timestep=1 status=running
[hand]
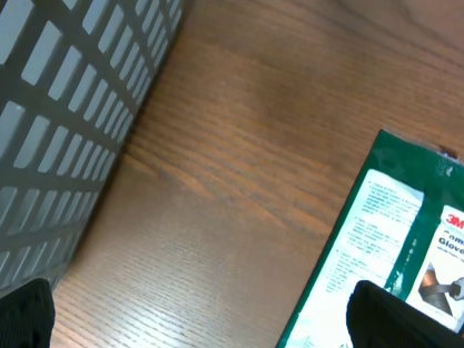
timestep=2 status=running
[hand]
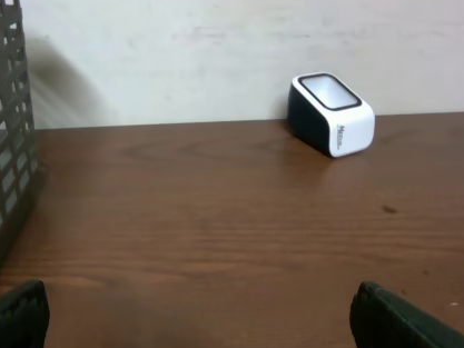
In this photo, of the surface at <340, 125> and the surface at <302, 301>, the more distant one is the surface at <340, 125>.
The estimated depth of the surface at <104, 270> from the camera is 0.32 meters.
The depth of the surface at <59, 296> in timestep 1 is 0.33 meters.
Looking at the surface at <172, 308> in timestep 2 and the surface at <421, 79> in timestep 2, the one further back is the surface at <421, 79> in timestep 2.
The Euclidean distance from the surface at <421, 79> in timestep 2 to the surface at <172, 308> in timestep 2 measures 0.60 meters.
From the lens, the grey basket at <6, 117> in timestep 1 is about 0.13 meters away.
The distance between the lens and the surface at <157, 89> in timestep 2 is 0.58 meters.
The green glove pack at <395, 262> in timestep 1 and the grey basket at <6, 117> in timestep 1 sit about 0.31 meters from each other.
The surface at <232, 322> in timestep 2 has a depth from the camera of 0.29 meters.
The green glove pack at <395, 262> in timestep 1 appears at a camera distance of 0.32 meters.
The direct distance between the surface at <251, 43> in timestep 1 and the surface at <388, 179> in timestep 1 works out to 0.18 meters.
